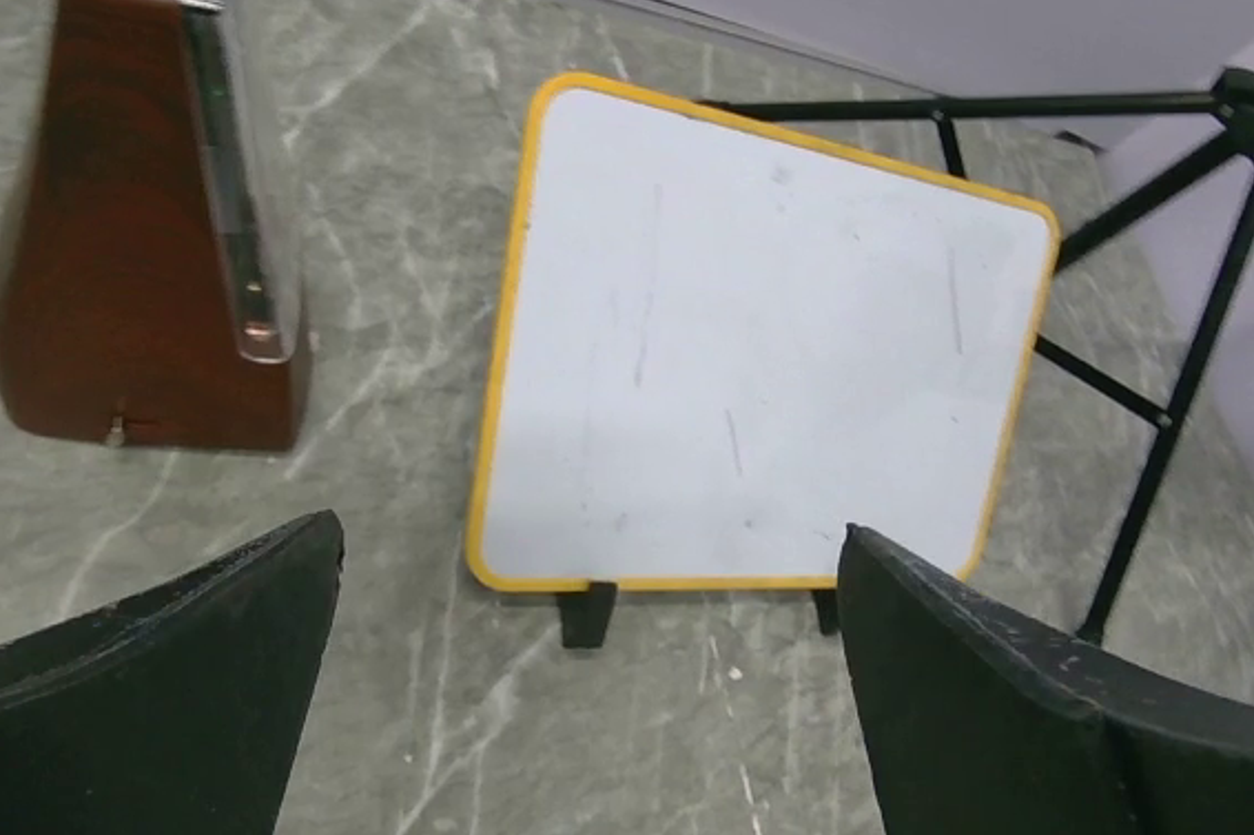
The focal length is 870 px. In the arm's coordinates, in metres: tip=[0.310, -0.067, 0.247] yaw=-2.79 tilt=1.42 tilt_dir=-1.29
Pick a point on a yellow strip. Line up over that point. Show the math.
Yellow strip: pixel (563, 83)
Spot straight below the gripper: (337, 754)
Error right in the image ≈ 0.018 m
Error up in the image ≈ 0.223 m
Image right, in the arm's axes = (cos(yaw), sin(yaw)) = (cos(-2.79), sin(-2.79)) = (-0.939, -0.344)
Image up, in the arm's axes = (-sin(yaw), cos(yaw)) = (0.344, -0.939)
Move = error right × image right + error up × image up = 0.018 × (-0.939, -0.344) + 0.223 × (0.344, -0.939) = (0.060, -0.216) m
Goal = tip + move = (0.310, -0.067) + (0.060, -0.216) = (0.370, -0.283) m
Distance to move = √(0.060² + (-0.216)²) = 0.224 m
Lined up before moving (within 0.02 m)? 0.224 ≥ 0.02, so no
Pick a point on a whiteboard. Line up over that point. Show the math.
Whiteboard: pixel (765, 326)
Spot straight below the gripper: (337, 754)
Error right in the image ≈ 0.139 m
Error up in the image ≈ 0.182 m
Image right, in the arm's axes = (cos(yaw), sin(yaw)) = (cos(-2.79), sin(-2.79)) = (-0.939, -0.344)
Image up, in the arm's axes = (-sin(yaw), cos(yaw)) = (0.344, -0.939)
Move = error right × image right + error up × image up = 0.139 × (-0.939, -0.344) + 0.182 × (0.344, -0.939) = (-0.068, -0.219) m
Goal = tip + move = (0.310, -0.067) + (-0.068, -0.219) = (0.242, -0.286) m
Distance to move = √((-0.068)² + (-0.219)²) = 0.229 m
Lined up before moving (within 0.02 m)? 0.229 ≥ 0.02, so no
